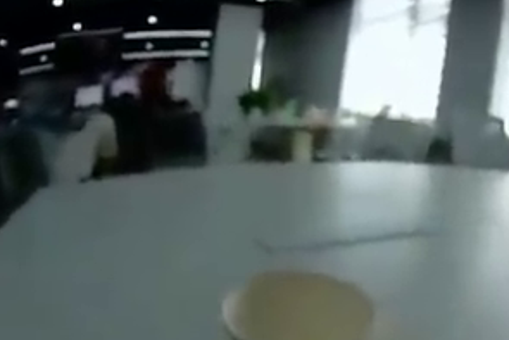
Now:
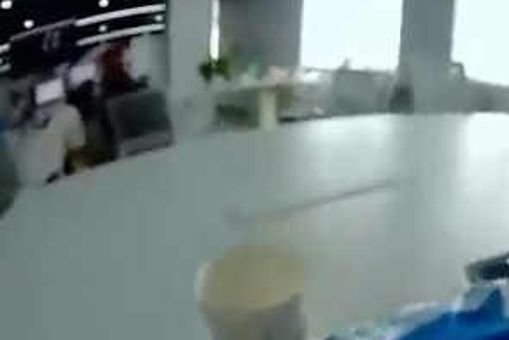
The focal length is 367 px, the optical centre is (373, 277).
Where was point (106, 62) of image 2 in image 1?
[148, 80]
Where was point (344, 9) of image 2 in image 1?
[386, 56]
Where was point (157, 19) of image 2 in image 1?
[203, 45]
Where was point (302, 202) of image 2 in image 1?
[337, 240]
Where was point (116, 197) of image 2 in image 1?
[141, 208]
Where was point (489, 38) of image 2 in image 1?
out of view
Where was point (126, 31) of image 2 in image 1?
[172, 53]
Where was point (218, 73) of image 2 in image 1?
[257, 106]
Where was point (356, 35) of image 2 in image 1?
[397, 83]
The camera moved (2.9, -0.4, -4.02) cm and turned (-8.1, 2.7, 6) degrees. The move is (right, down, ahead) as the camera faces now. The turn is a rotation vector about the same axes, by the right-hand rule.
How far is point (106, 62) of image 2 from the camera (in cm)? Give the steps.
In image 1: (148, 80)
Lens distortion: too large to triangulate
Estimated depth ≈ 358.3 cm
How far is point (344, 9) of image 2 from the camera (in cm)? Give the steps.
In image 1: (386, 56)
Lens distortion: too large to triangulate
Estimated depth ≈ 318.5 cm
